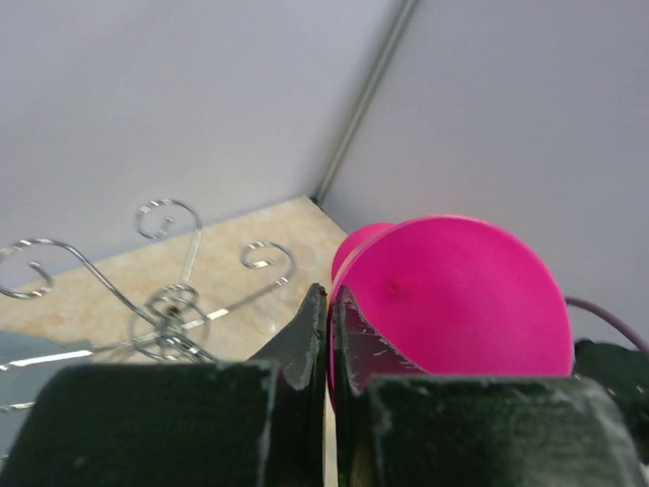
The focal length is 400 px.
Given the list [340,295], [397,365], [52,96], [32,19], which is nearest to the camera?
[397,365]

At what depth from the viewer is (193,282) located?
734 mm

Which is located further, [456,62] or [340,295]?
[456,62]

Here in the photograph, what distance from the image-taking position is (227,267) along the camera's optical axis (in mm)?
792

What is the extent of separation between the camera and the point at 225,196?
0.839 meters

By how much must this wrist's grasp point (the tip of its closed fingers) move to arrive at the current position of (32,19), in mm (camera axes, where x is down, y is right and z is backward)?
(-251, -308, -256)

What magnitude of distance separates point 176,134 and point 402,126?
0.487 meters

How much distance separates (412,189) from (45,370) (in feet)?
2.470

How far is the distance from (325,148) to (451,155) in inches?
12.70

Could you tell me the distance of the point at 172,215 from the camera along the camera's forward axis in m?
0.758

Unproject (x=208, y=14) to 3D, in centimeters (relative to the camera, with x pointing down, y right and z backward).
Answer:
(-31.2, -16.5, -53.4)

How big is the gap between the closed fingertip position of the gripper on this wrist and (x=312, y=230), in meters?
0.835

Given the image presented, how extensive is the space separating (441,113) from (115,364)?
872 mm

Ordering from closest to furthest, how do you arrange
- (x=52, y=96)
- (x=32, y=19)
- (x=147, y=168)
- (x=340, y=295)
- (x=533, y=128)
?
(x=340, y=295) → (x=32, y=19) → (x=52, y=96) → (x=147, y=168) → (x=533, y=128)

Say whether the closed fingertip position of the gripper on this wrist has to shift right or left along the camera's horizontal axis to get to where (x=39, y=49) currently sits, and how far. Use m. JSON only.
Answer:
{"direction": "left", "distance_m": 0.318}

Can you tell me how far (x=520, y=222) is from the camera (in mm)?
786

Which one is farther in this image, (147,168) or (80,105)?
(147,168)

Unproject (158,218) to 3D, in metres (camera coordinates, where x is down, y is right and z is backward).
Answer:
(-0.048, -0.321, -0.740)

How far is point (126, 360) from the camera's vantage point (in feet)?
1.915

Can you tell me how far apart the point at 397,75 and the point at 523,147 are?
1.016ft

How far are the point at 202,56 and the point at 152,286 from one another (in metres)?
0.390

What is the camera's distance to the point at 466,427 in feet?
0.101

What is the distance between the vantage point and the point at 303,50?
2.339ft

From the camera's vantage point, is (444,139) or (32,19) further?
(444,139)

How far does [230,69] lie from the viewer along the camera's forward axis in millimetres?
625

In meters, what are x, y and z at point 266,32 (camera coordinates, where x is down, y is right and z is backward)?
(-0.336, -0.101, -0.625)

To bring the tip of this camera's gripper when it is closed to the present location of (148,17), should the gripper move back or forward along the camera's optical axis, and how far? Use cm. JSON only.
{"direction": "forward", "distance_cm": 33.3}
